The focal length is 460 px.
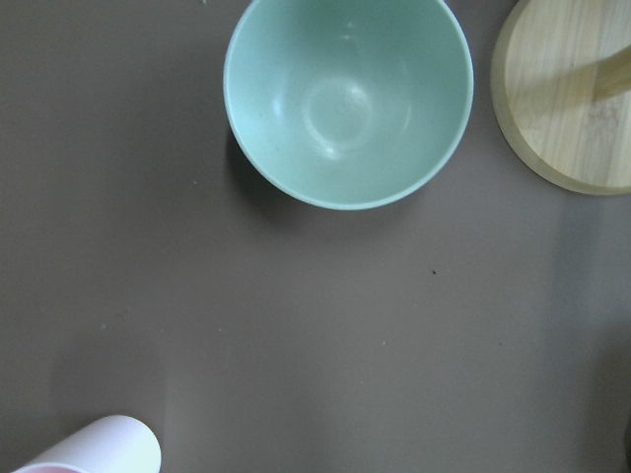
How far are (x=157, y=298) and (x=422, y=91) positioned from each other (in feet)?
0.71

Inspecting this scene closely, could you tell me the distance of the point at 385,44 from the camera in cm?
27.8

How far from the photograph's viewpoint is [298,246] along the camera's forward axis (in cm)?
30.4

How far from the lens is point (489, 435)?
12.07 inches

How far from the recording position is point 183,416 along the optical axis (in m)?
0.31

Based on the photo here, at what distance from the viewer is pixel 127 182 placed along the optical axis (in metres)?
0.30

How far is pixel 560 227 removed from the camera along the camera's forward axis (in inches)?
11.87

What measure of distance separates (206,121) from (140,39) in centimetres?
6.9

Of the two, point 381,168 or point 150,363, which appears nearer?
point 381,168

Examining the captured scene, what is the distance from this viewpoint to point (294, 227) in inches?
11.95

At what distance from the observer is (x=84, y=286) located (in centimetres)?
30.7

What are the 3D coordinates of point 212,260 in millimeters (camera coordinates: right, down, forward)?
(-70, 17, 305)

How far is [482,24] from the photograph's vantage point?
0.975ft

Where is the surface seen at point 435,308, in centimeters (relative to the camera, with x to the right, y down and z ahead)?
(7.9, 4.9, 30.4)

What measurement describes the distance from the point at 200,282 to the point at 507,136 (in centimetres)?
22.4

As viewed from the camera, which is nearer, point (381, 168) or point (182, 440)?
point (381, 168)

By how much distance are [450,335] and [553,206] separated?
4.31 inches

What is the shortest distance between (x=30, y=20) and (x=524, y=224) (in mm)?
354

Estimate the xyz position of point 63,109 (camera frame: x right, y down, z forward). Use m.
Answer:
(-0.168, -0.083, 0.303)

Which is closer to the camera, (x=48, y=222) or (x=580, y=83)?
(x=580, y=83)

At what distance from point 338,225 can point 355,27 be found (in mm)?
123
